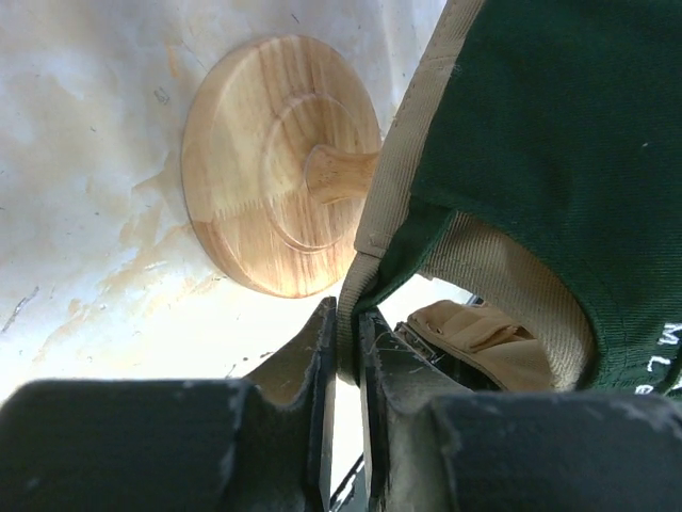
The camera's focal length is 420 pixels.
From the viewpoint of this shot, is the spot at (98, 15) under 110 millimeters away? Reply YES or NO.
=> NO
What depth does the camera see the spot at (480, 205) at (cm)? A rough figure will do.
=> About 11 centimeters.
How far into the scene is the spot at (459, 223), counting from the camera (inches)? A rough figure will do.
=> The camera is 5 inches from the spot at (459, 223).
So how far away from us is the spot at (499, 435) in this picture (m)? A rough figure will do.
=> Around 0.03 meters.
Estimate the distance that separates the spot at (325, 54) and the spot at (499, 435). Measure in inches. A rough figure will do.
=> 10 inches
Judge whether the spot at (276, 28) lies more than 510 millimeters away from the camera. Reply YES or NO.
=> NO
